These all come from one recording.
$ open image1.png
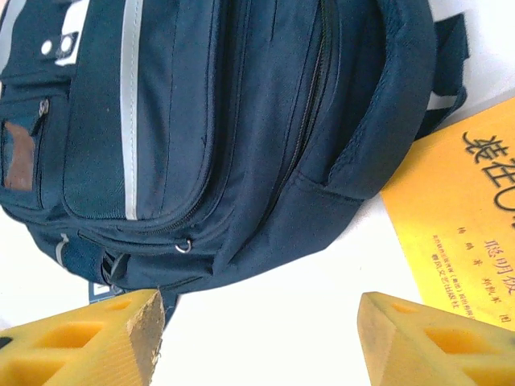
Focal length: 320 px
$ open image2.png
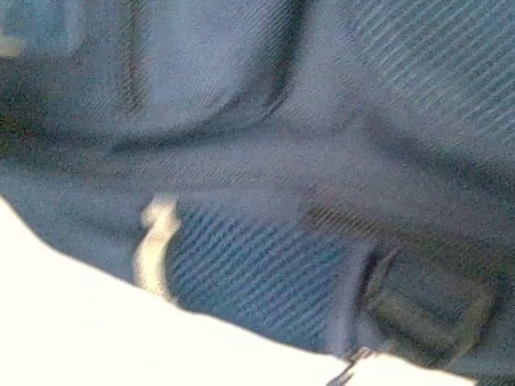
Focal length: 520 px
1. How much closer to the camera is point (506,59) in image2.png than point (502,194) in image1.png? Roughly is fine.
4 cm
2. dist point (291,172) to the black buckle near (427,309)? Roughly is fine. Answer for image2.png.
About 5 cm
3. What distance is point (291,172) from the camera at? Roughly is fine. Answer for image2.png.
About 15 cm
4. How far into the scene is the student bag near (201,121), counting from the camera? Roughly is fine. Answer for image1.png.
About 18 cm
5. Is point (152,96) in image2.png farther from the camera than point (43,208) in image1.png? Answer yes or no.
No
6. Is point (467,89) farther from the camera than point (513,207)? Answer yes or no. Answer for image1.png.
Yes
